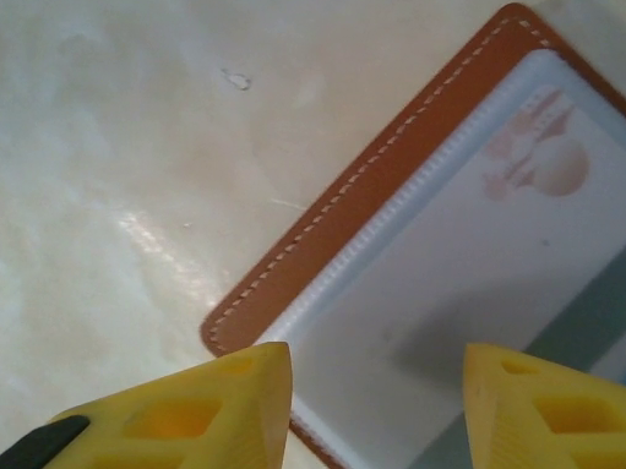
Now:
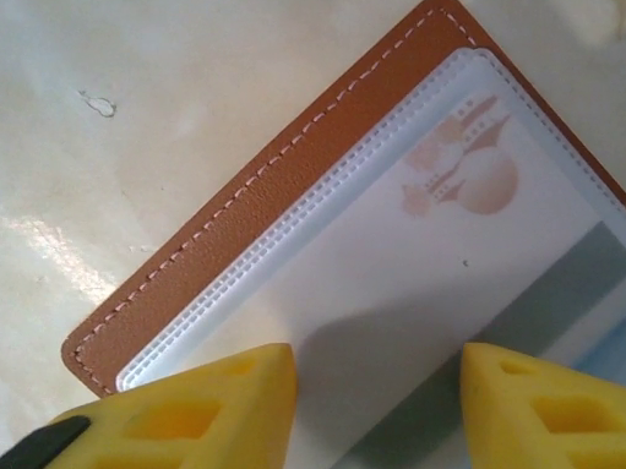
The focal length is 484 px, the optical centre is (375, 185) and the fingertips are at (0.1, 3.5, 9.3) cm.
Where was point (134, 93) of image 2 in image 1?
[264, 70]
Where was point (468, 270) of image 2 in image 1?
[547, 249]
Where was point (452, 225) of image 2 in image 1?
[529, 208]
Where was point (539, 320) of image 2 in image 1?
[618, 295]
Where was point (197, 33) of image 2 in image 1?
[318, 18]
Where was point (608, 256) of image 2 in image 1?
out of view
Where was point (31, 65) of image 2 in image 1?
[183, 48]
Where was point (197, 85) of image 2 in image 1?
[318, 62]
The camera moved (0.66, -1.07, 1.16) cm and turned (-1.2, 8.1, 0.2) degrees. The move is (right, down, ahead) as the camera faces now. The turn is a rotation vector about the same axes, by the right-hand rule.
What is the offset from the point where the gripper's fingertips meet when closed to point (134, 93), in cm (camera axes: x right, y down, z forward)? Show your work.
Match in image 1: (264, 70)
Lens distortion: small
With the camera's turn undone = (264, 70) rotated by (1.2, -8.1, -0.2) degrees = (188, 54)
Disparity in x = 188 - 134 = 54 px
Pixels from centre = 188 - 375 = -187 px
Depth = (focal length * move right - pixels from centre * move ahead) / disparity = (484 * 0.66 - (-187) * 1.16) / 54 = (319.44 - (-216.92)) / 54 = 536.36 / 54 = 9.9 cm
Right of the camera = (x - centre x) * depth / focal length = (134 - 375) * 9.9 / 484 = -4.9 cm
Down from the camera = (y - centre y) * depth / focal length = (93 - 185) * 9.9 / 484 = -1.9 cm
Offset = (right, down, depth) - fingertips = (-4.9, -1.9, 9.9) - (0.1, 3.5, 9.3) = (-5.0, -5.4, 0.6) cm
Between the fingers? no
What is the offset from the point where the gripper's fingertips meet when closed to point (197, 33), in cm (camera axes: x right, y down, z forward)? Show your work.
Match in image 1: (318, 18)
Lens distortion: small
With the camera's turn undone = (318, 18) rotated by (1.2, -8.1, -0.2) degrees = (246, 2)
Disparity in x = 246 - 197 = 49 px
Pixels from centre = 246 - 375 = -129 px
Depth = (focal length * move right - pixels from centre * move ahead) / disparity = (484 * 0.66 - (-129) * 1.16) / 49 = (319.44 - (-149.64)) / 49 = 469.08 / 49 = 9.6 cm
Right of the camera = (x - centre x) * depth / focal length = (197 - 375) * 9.6 / 484 = -3.5 cm
Down from the camera = (y - centre y) * depth / focal length = (33 - 185) * 9.6 / 484 = -3.0 cm
Offset = (right, down, depth) - fingertips = (-3.5, -3.0, 9.6) - (0.1, 3.5, 9.3) = (-3.6, -6.5, 0.3) cm
Between the fingers? no
